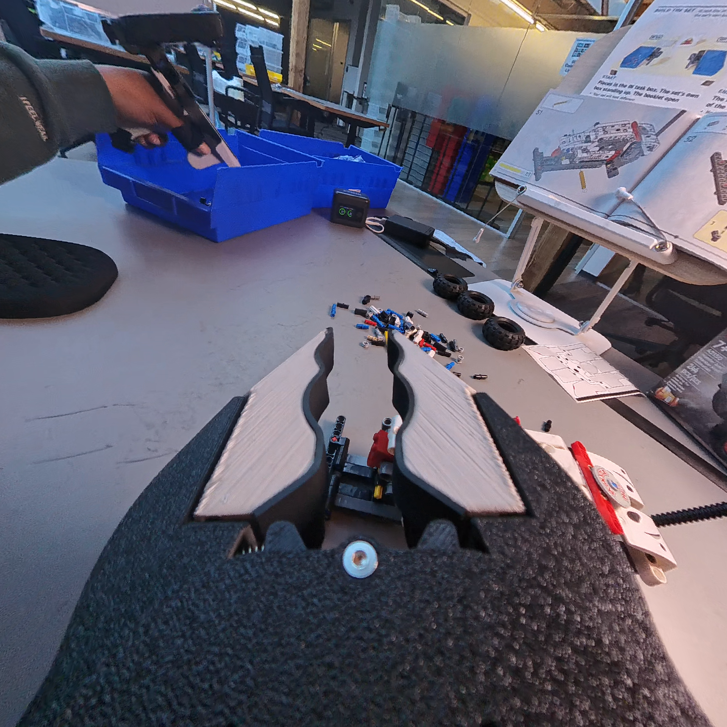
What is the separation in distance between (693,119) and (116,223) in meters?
0.725

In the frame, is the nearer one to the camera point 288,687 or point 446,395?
point 288,687

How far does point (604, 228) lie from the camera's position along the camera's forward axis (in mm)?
366

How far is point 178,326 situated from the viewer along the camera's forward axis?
305mm

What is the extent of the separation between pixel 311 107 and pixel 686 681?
403.0 centimetres

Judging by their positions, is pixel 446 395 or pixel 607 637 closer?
pixel 607 637

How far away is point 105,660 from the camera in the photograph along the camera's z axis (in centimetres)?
4.2

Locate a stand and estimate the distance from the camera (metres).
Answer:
[596,223], 0.371 metres

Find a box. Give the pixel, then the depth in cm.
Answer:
(700, 397), 35.6 cm

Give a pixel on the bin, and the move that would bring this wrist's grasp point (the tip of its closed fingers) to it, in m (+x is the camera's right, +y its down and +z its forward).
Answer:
(251,197), offset (-0.171, -0.240, 0.314)

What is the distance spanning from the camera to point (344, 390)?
0.959 feet

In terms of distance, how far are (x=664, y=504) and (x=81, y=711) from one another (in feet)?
1.301

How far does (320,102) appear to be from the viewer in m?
2.840

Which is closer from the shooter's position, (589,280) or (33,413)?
(33,413)

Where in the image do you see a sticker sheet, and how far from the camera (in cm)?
(578, 373), 40.2 cm

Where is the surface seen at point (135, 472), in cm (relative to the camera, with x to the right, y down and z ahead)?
(-14.6, 7.0, 19.5)

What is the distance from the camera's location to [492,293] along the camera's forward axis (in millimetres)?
548

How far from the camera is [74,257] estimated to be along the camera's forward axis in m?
0.319

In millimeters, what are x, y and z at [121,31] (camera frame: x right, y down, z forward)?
(-273, -375, 344)

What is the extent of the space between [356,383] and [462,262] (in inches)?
18.88

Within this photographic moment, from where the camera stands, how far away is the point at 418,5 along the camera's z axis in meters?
4.283
